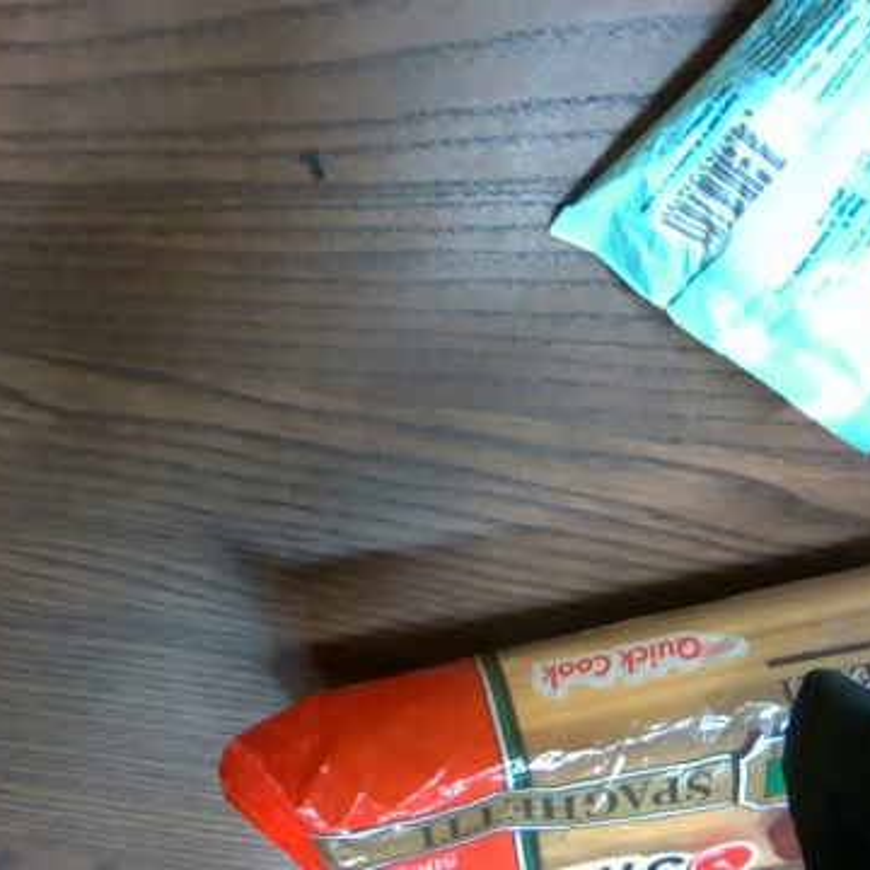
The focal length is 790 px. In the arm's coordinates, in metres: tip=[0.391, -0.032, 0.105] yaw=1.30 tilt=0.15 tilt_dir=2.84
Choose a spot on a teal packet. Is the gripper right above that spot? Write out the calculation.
Teal packet: at (801, 213)
Going straight down, the gripper lands at: (356, 437)
Error right in the picture ≈ 0.091 m
Error up in the picture ≈ 0.057 m
Picture right, in the arm's axes = (cos(yaw), sin(yaw)) = (cos(1.30), sin(1.30)) = (0.267, 0.964)
Picture up, in the arm's axes = (-sin(yaw), cos(yaw)) = (-0.964, 0.267)
Move = error right × picture right + error up × picture up = 0.091 × (0.267, 0.964) + 0.057 × (-0.964, 0.267) = (-0.031, 0.103) m
Target = tip + move = (0.391, -0.032) + (-0.031, 0.103) = (0.360, 0.071) m
Distance to move = √((-0.031)² + 0.103²) = 0.108 m
Lined up (within 0.02 m)? 0.108 ≥ 0.02, so no
